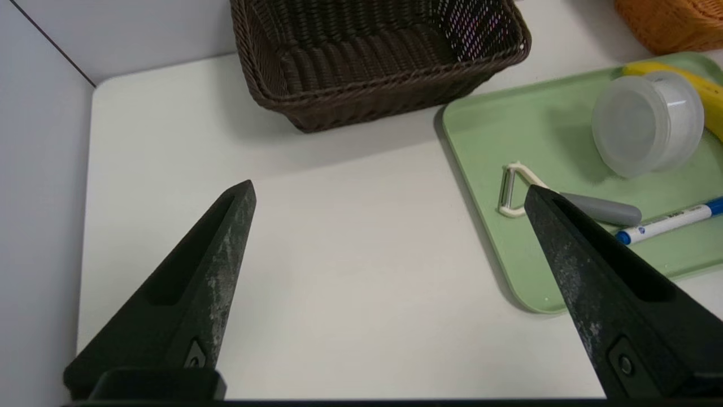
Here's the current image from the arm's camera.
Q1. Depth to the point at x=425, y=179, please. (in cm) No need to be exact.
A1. 42 cm

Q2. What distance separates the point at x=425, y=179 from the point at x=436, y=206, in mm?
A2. 36 mm

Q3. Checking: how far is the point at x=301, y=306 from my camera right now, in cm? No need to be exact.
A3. 36 cm

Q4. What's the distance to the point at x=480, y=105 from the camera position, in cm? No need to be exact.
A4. 46 cm

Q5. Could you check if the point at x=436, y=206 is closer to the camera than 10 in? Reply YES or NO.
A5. NO

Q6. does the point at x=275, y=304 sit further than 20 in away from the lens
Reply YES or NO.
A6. NO

